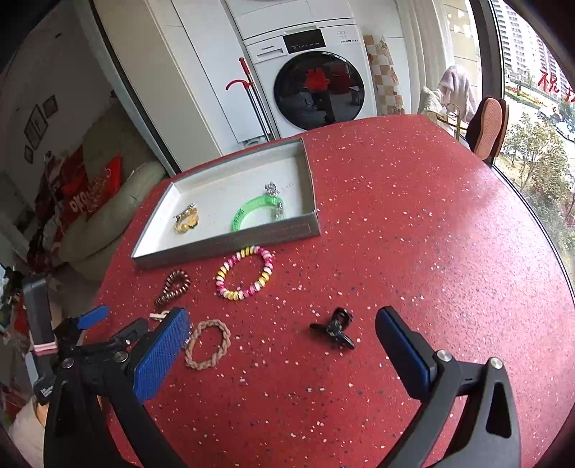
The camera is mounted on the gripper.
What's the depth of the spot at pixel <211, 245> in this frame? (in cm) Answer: 26.3 cm
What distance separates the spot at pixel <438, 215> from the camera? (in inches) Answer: 8.5 in
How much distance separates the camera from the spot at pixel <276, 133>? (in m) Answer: 1.171 m
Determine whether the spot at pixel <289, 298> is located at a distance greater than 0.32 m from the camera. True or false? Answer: False
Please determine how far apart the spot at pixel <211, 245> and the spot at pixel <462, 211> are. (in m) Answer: 0.319 m
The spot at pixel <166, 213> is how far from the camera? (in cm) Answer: 39.7 cm
